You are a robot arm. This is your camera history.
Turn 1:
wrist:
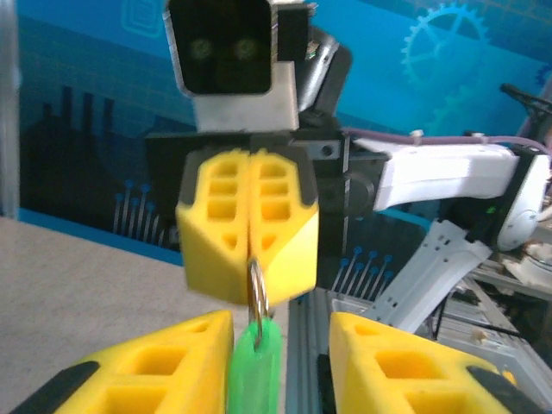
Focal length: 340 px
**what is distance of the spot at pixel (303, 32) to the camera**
13.9 centimetres

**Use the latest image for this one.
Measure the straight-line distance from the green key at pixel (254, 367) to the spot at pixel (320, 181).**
11.0 centimetres

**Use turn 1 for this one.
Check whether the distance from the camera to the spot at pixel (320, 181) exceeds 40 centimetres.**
no

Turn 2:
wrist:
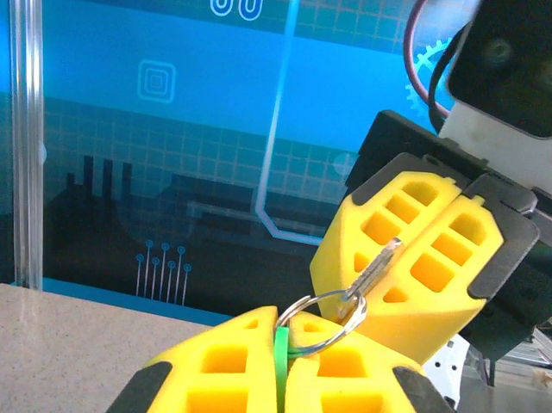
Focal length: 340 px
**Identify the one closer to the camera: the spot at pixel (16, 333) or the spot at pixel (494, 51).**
the spot at pixel (494, 51)

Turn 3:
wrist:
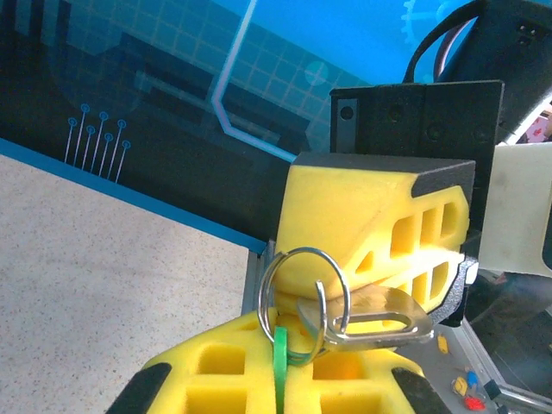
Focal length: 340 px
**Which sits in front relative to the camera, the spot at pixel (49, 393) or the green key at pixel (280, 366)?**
the green key at pixel (280, 366)

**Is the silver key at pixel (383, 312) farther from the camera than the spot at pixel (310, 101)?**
no

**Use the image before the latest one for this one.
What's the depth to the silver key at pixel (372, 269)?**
9.1 centimetres

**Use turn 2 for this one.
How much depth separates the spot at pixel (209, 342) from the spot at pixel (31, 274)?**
68.0 centimetres

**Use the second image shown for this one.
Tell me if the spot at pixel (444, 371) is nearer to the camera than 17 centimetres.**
no

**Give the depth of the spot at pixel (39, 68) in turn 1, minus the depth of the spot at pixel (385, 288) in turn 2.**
56.8 centimetres

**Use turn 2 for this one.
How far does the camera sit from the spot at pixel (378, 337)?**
9.2 centimetres

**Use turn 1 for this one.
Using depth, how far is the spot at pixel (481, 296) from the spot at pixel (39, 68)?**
127.4 centimetres

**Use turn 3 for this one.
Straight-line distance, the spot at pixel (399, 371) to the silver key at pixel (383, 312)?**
1.1 centimetres

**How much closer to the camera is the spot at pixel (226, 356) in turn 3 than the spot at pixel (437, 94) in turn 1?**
56.5 centimetres

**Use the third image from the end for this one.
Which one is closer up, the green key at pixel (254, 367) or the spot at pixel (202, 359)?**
the spot at pixel (202, 359)

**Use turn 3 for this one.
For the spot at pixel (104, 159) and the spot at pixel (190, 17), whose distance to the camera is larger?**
the spot at pixel (104, 159)

